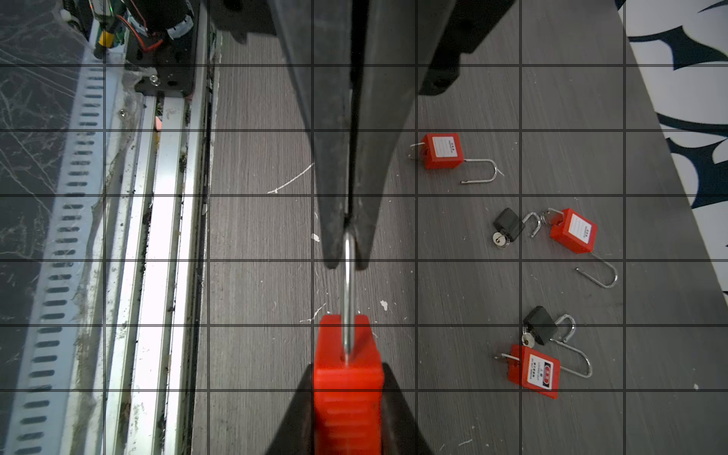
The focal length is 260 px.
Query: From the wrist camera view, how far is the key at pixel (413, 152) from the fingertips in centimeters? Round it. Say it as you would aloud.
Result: thirty centimetres
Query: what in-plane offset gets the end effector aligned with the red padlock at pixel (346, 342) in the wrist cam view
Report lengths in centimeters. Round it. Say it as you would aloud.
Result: zero centimetres right; two centimetres up
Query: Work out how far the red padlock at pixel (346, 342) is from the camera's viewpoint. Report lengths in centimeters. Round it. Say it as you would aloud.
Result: eight centimetres
